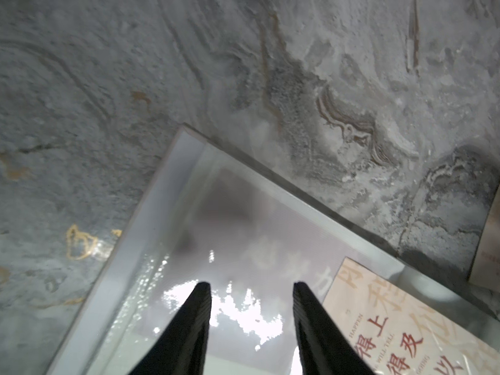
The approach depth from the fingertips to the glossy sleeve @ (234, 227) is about 3.3 cm.
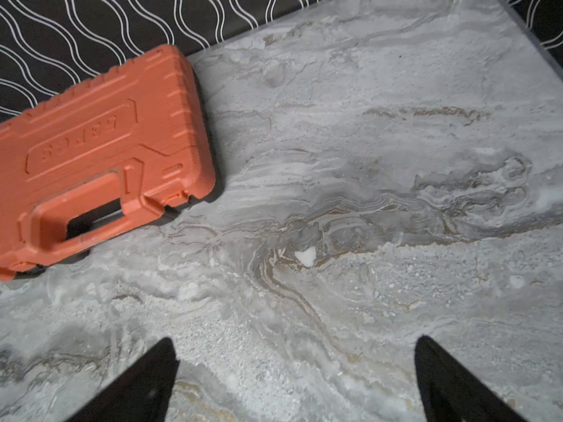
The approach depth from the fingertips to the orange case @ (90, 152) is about 19.9 cm.
